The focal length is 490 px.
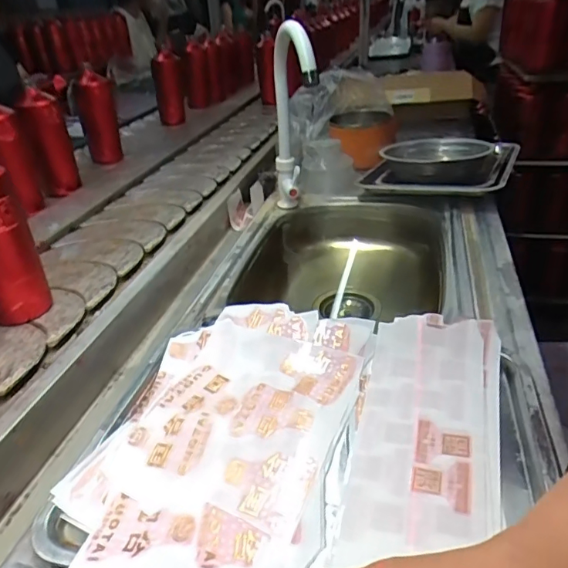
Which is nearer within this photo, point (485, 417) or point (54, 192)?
point (485, 417)

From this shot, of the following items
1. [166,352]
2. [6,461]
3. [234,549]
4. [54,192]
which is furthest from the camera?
[54,192]

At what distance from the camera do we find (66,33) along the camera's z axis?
2063mm

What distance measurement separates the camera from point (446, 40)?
2108 millimetres

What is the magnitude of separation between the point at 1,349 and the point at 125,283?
17.6 centimetres

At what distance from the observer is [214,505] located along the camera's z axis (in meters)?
0.392

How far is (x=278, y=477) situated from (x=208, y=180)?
0.717 metres

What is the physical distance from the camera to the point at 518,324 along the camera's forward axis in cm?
55.0

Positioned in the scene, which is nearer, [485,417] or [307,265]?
[485,417]

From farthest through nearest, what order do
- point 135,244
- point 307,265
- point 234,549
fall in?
point 307,265, point 135,244, point 234,549

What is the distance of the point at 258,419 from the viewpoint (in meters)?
0.465

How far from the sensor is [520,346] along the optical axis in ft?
1.696

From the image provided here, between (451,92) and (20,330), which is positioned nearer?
(20,330)

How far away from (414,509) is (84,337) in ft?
1.247

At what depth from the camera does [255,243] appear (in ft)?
2.679

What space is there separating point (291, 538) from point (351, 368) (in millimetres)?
195

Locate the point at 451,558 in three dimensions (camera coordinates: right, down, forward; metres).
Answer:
(0.074, 0.122, 0.219)

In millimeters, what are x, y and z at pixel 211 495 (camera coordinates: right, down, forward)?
(-58, 171, 398)

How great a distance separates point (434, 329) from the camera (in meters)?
0.520

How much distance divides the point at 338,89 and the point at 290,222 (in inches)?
14.31

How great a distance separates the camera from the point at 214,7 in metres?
2.091

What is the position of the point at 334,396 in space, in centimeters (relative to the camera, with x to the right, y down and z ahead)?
(5.0, 11.1, 48.5)

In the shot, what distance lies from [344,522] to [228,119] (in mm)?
1284
